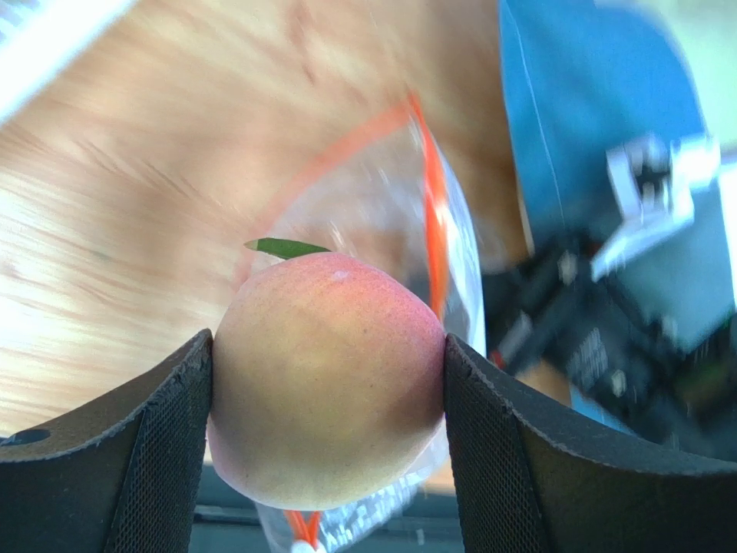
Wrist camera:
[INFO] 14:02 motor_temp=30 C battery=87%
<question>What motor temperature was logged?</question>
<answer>The logged motor temperature was 30 C.</answer>
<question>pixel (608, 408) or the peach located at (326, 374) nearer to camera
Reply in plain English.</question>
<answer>Pretty sure it's the peach located at (326, 374).</answer>
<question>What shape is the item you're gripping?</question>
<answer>Roughly round</answer>
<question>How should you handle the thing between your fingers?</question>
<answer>Grip it gently and set it down softly, since fruit like this bruises easily.</answer>
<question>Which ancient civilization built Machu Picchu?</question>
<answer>Machu Picchu was built by the Inca.</answer>
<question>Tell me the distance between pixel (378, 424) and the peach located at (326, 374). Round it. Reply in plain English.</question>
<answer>Approximately 2 cm.</answer>
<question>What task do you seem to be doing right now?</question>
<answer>I seem to be moving a piece of fruit to or from a clear plastic bag.</answer>
